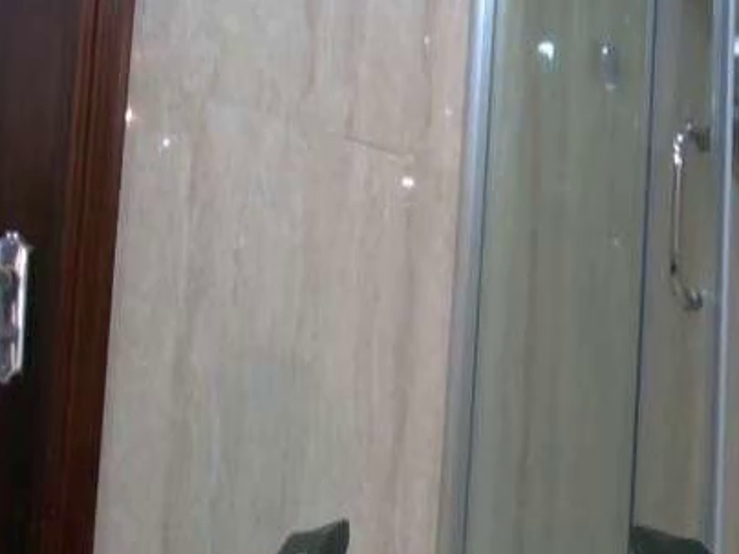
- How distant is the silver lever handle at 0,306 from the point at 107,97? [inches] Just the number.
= 10.3
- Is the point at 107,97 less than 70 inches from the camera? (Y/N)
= Y.
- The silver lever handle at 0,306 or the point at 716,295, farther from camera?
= silver lever handle at 0,306
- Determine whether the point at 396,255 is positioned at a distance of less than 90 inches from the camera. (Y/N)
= Y.
